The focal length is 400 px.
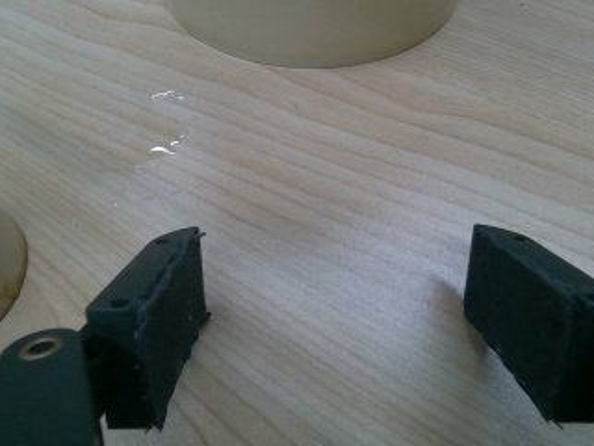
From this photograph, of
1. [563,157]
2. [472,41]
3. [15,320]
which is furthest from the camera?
[472,41]

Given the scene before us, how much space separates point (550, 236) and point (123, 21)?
0.582 ft

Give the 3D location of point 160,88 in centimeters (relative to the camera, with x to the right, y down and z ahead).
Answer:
(-5.0, -4.9, 14.7)

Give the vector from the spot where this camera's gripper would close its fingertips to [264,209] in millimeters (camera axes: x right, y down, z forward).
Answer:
(-20, -11, 9)

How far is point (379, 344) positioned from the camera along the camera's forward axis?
0.331 feet

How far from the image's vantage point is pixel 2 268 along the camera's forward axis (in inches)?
4.04

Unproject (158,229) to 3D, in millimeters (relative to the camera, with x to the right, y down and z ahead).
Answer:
(-40, 2, 118)

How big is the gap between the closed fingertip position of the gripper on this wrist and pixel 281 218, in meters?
0.02

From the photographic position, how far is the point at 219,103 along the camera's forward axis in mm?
143

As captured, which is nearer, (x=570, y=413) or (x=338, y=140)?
(x=570, y=413)

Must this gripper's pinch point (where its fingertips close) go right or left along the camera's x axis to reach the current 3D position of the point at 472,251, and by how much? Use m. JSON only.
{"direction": "right", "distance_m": 0.028}

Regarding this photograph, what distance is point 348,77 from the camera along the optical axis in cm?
14.9

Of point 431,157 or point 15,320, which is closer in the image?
point 15,320

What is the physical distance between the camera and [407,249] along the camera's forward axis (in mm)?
114

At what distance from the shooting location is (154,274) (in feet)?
0.23

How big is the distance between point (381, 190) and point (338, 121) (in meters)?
0.03

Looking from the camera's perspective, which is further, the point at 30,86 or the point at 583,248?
the point at 30,86

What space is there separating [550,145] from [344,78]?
0.07m

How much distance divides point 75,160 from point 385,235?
0.331ft

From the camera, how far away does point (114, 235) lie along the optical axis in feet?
0.38

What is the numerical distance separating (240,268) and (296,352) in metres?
0.03

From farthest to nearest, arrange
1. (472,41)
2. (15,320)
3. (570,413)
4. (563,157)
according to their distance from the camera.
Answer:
(472,41), (563,157), (15,320), (570,413)

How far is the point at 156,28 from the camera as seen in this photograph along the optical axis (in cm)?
16.4

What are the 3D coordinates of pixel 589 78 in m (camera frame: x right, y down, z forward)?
(0.109, -0.054, 0.148)

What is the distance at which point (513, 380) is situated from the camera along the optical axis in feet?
0.32

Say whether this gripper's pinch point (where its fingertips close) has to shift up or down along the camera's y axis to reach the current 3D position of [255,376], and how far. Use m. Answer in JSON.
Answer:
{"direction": "down", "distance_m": 0.031}
